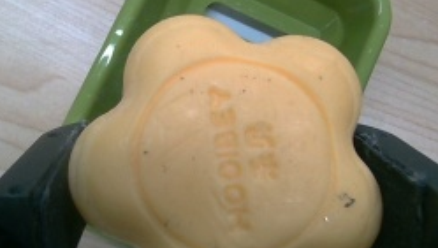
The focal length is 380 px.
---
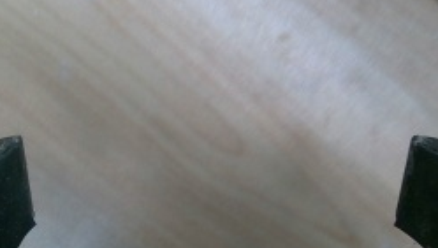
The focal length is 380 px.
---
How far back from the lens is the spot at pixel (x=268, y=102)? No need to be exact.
5 in
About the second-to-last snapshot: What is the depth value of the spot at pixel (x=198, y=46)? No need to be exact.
3 in
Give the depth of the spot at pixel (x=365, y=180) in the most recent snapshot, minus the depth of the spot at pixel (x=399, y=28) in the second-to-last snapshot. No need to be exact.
-2 in
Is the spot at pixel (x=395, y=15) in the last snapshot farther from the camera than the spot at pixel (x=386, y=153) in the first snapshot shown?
yes
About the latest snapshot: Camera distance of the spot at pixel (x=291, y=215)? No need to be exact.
5 in
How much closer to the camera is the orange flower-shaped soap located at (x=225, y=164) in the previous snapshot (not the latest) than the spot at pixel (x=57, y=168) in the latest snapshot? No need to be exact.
2 in
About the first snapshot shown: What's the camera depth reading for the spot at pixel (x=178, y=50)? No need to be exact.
3 in
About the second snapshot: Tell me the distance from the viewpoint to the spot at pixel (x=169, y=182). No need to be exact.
5 in
